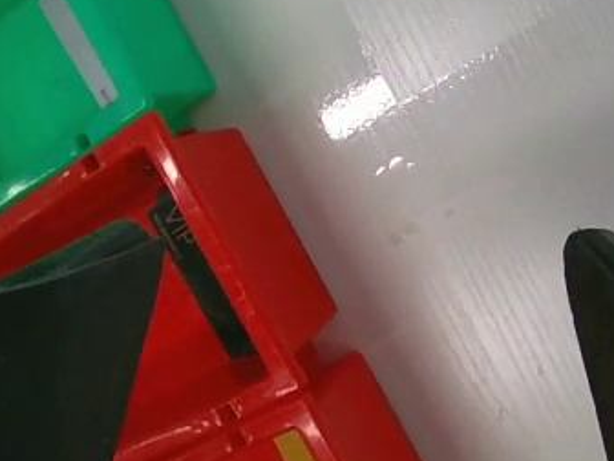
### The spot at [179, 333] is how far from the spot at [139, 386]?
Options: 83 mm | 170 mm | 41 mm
41 mm

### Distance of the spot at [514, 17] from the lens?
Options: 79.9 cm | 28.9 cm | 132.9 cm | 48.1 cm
28.9 cm

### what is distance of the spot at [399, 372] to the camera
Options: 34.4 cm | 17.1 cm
34.4 cm

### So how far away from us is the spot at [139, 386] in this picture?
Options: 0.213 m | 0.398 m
0.398 m

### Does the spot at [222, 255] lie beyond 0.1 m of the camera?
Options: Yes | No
Yes

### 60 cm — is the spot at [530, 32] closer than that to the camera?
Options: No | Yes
Yes

